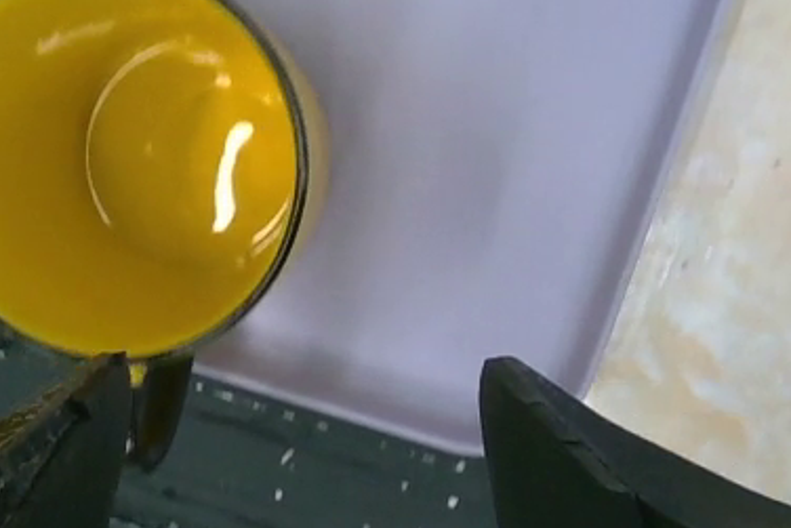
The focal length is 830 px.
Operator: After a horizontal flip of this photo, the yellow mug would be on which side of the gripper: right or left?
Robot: Right
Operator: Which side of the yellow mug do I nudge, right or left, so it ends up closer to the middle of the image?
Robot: Left
